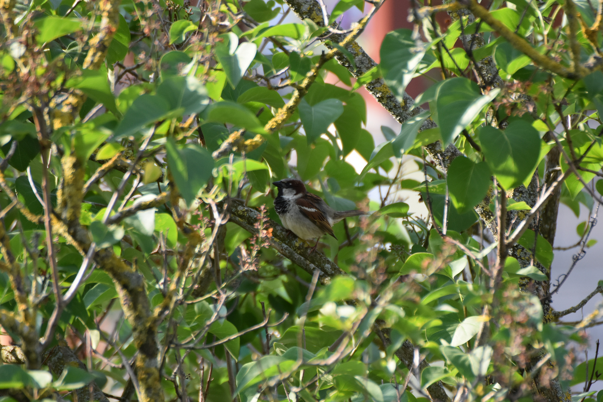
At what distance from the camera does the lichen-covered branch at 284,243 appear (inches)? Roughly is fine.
about 43 inches

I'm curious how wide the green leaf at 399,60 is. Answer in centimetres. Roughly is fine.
about 7 centimetres

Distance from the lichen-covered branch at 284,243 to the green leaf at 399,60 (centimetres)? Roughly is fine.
about 44 centimetres

